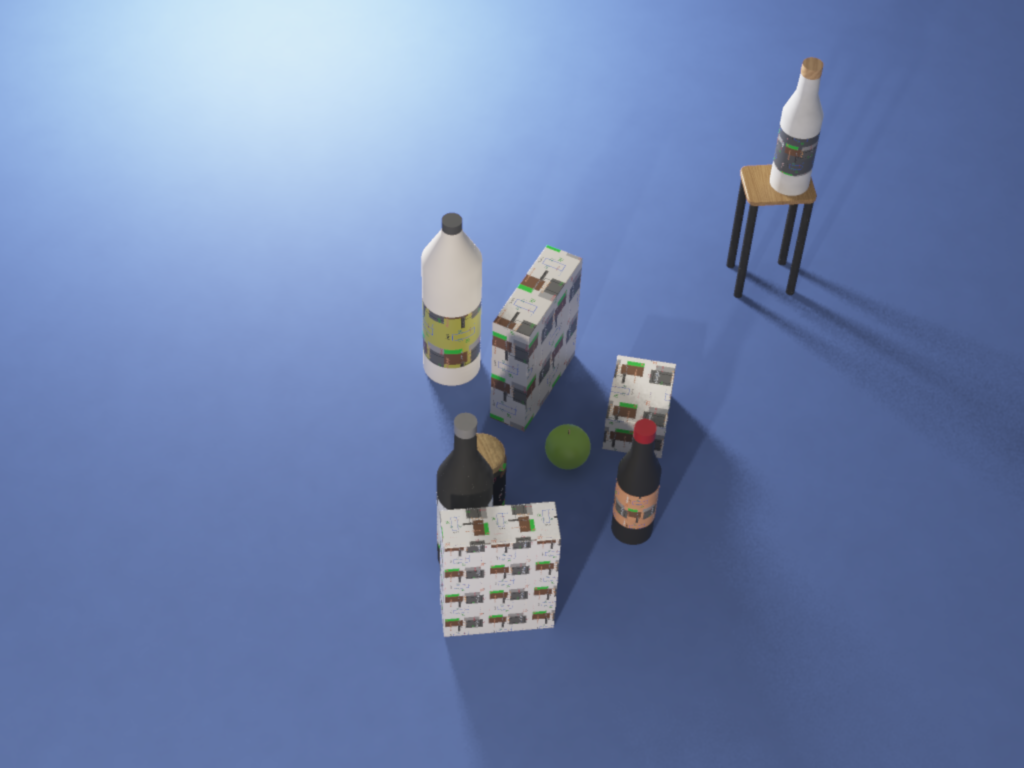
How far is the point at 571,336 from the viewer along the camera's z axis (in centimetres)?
271.1

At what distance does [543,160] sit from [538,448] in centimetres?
62.6

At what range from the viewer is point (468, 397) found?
2708 mm

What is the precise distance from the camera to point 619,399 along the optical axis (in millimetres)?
2618

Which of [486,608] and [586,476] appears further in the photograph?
[586,476]

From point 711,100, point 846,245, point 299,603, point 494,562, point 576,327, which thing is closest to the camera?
point 494,562

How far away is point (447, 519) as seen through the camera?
2.301 m

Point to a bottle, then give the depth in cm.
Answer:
(451, 304), 258.3 cm

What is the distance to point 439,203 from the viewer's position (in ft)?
9.769

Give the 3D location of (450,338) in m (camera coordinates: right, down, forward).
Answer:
(-0.091, -0.067, 2.640)

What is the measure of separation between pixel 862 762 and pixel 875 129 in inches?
49.09

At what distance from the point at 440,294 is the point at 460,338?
99mm

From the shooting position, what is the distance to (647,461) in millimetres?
2416

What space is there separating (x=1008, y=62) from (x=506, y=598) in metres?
1.538

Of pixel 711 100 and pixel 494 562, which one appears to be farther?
pixel 711 100

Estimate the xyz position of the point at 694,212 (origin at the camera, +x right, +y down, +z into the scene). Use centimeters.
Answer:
(30.5, -28.7, 298.0)

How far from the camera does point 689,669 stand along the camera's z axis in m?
2.411

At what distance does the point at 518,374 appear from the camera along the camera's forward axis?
2576 mm
